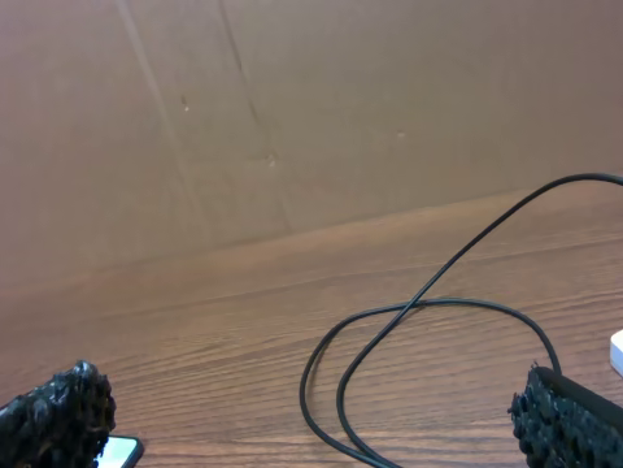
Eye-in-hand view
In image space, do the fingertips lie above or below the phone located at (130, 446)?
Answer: above
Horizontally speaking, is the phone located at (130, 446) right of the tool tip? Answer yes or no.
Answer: no
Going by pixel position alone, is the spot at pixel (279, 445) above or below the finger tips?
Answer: below
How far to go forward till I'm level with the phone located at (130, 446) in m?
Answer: 0.161
